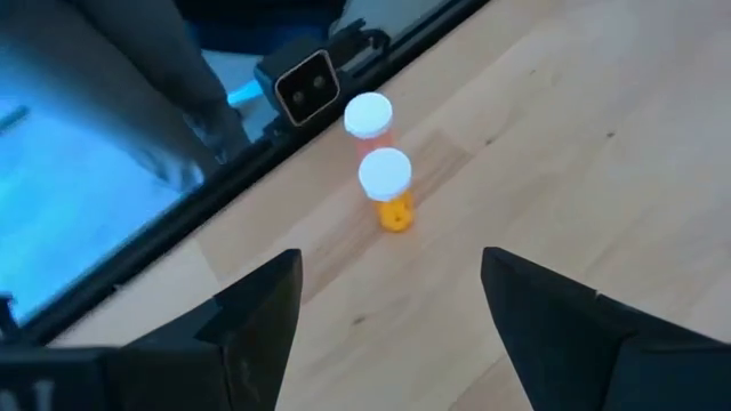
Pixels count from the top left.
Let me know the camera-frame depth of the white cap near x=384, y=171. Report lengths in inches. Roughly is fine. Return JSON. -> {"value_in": 7}
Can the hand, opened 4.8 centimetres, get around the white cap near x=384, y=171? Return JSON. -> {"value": true}
